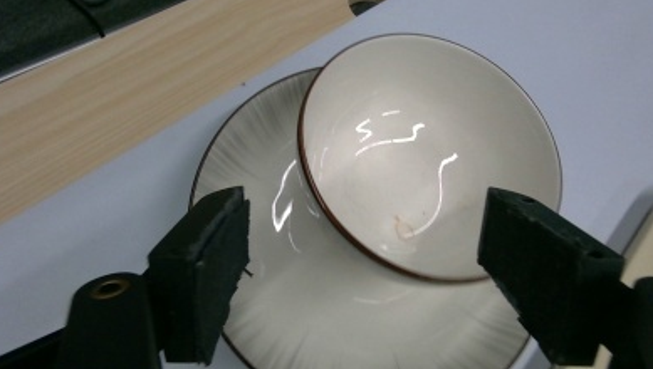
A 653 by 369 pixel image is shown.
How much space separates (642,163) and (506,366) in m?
0.21

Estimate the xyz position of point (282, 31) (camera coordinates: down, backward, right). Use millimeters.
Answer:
(-117, -278, -33)

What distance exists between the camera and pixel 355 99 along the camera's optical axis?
17.7 cm

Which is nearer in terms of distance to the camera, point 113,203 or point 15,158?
point 113,203

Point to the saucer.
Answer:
(329,321)

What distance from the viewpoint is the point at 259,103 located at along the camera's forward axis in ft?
0.63

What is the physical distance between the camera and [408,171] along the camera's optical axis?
0.21 meters

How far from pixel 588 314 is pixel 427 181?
0.14 m

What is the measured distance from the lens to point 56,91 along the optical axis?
0.758ft

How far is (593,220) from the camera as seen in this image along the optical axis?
0.24m

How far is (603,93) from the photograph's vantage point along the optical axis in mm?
290

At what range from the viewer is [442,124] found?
188 millimetres

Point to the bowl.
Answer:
(430, 158)

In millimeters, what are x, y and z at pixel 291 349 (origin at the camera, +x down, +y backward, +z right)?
(75, -165, -16)

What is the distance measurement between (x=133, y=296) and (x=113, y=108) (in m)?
0.21

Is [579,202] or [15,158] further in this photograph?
[579,202]

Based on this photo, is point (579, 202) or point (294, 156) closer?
point (294, 156)

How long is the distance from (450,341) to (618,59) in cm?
29.6

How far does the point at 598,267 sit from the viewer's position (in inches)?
2.58
